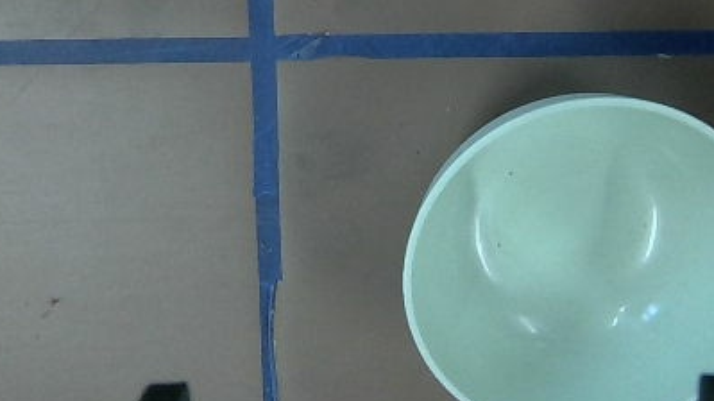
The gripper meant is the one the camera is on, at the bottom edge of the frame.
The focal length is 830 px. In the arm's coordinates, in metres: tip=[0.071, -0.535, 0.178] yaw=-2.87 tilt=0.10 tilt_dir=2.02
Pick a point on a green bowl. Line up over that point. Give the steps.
Green bowl: at (591, 271)
Where the gripper would land: (398, 141)
Gap right in the image ≈ 0.080 m
Gap up in the image ≈ -0.058 m
Image right, in the arm's axes = (cos(yaw), sin(yaw)) = (cos(-2.87), sin(-2.87)) = (-0.963, -0.268)
Image up, in the arm's axes = (-sin(yaw), cos(yaw)) = (0.268, -0.963)
Move = gap right × image right + gap up × image up = 0.080 × (-0.963, -0.268) + (-0.058) × (0.268, -0.963) = (-0.093, 0.034) m
Target = tip + move = (0.071, -0.535) + (-0.093, 0.034) = (-0.022, -0.501) m
Distance to move = √((-0.093)² + 0.034²) = 0.099 m
Lined up to begin with (within 0.02 m)? 0.099 ≥ 0.02, so no
